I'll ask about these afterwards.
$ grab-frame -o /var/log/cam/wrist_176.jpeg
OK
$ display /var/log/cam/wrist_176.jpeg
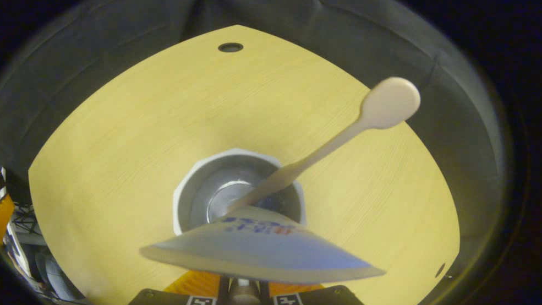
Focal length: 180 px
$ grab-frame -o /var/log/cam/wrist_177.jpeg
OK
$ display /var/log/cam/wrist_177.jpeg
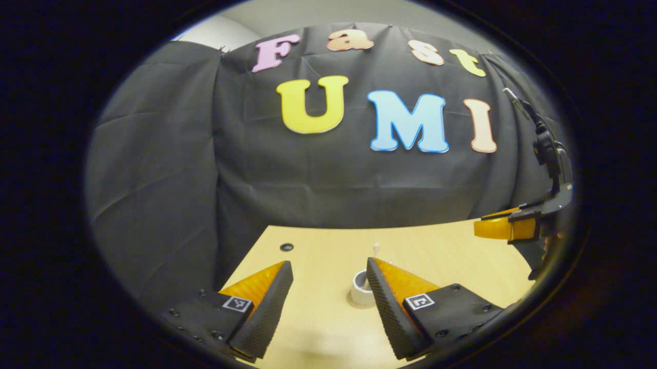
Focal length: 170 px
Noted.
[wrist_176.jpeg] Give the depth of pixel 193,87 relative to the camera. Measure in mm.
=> 281
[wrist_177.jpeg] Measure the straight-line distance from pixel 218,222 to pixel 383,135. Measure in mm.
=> 1083
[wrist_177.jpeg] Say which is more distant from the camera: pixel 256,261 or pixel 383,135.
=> pixel 383,135
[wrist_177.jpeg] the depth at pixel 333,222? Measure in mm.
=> 808
